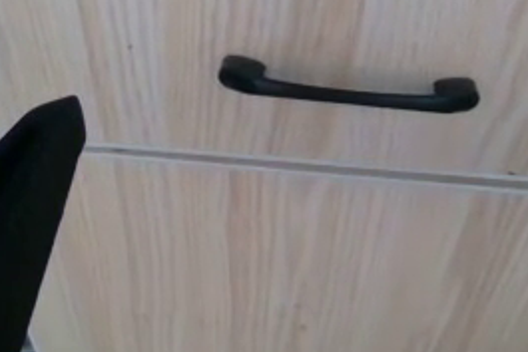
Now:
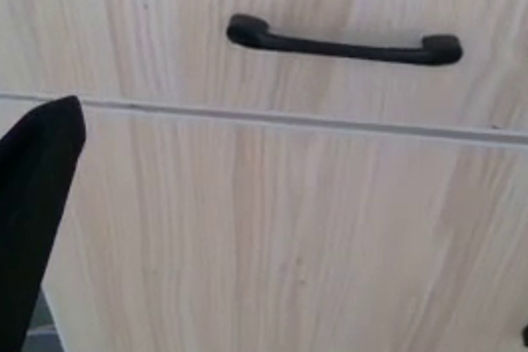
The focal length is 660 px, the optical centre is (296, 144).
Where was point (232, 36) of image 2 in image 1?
[224, 80]
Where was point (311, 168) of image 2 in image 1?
[312, 213]
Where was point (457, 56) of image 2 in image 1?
[472, 102]
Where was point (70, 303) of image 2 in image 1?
[56, 342]
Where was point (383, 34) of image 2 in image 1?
[391, 77]
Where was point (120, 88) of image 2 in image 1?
[104, 132]
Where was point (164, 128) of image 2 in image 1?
[152, 172]
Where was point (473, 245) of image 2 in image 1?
[485, 291]
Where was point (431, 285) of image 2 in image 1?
[440, 330]
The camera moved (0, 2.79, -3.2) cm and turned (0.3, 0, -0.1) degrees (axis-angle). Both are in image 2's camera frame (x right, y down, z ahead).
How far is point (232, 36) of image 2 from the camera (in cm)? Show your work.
In image 1: (224, 80)
Lens distortion: small
With the camera's turn undone = (224, 80) rotated by (-0.3, 0, 0.1) degrees = (224, 83)
Parallax in y = 83 - 36 = 47 px
Pixels from centre = 83 - 144 = -61 px
Depth = (focal length · move down - pixels from centre · move ahead) / parallax = (660 · 2.79 - (-61) · (-3.2)) / 47 = (1841.4 - 195.2) / 47 = 1646.2 / 47 = 35.0 cm
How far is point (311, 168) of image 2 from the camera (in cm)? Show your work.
In image 1: (312, 213)
Lens distortion: small
With the camera's turn undone = (312, 213) rotated by (-0.3, 0, 0.1) degrees = (312, 217)
Parallax in y = 217 - 168 = 49 px
Pixels from centre = 217 - 144 = 73 px
Depth = (focal length · move down - pixels from centre · move ahead) / parallax = (660 · 2.79 - 73 · (-3.2)) / 49 = (1841.4 - (-233.6)) / 49 = 2075 / 49 = 42.3 cm
